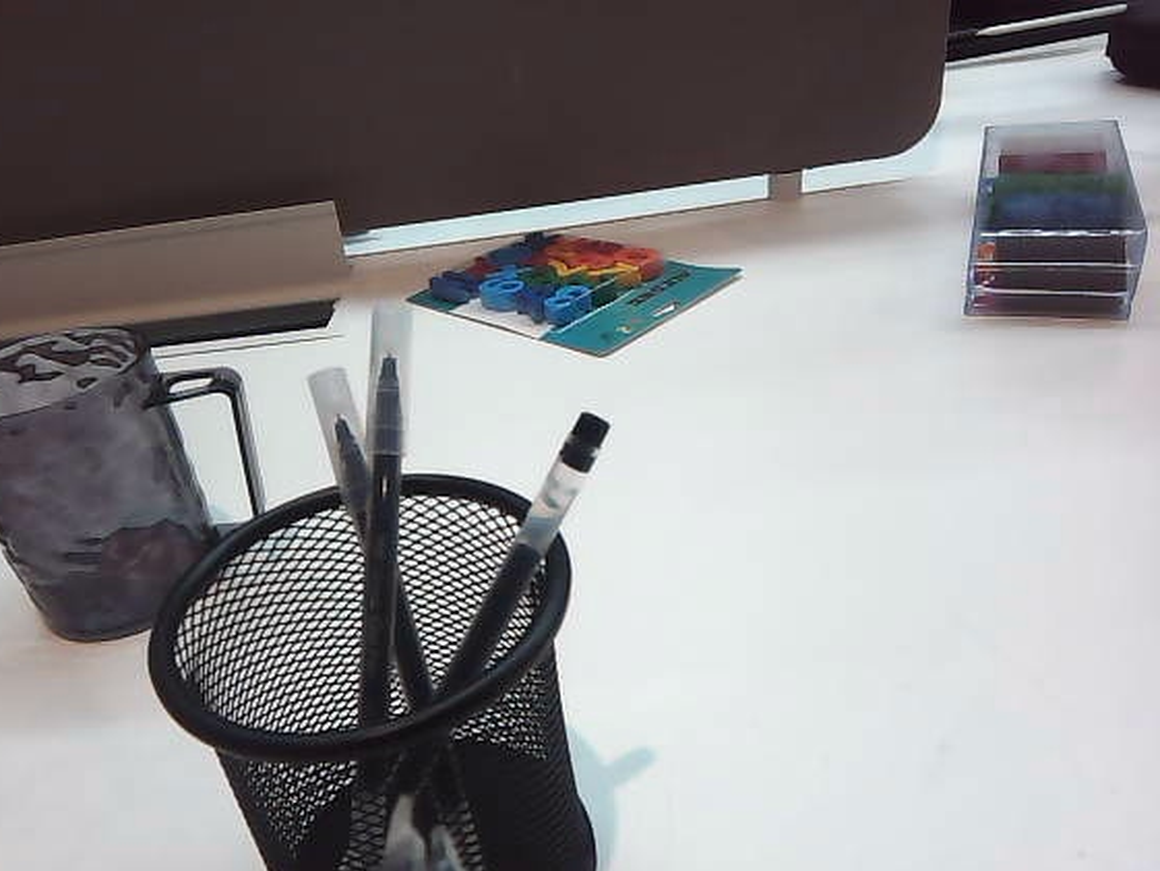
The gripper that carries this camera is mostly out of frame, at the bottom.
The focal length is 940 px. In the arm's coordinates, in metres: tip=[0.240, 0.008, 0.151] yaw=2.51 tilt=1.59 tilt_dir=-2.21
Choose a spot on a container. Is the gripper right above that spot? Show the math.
Container: pixel (259, 652)
Where the gripper would land: below the picture
Offset right in the picture ≈ -0.066 m
Offset up in the picture ≈ 0.118 m
Picture right, in the arm's axes = (cos(yaw), sin(yaw)) = (cos(2.51), sin(2.51)) = (-0.807, 0.590)
Picture up, in the arm's axes = (-sin(yaw), cos(yaw)) = (-0.590, -0.807)
Move = offset right × picture right + offset up × picture up = -0.066 × (-0.807, 0.590) + 0.118 × (-0.590, -0.807) = (-0.016, -0.134) m
Target = tip + move = (0.240, 0.008) + (-0.016, -0.134) = (0.224, -0.126) m
Distance to move = √((-0.016)² + (-0.134)²) = 0.135 m
Lined up (within 0.02 m)? 0.135 ≥ 0.02, so no
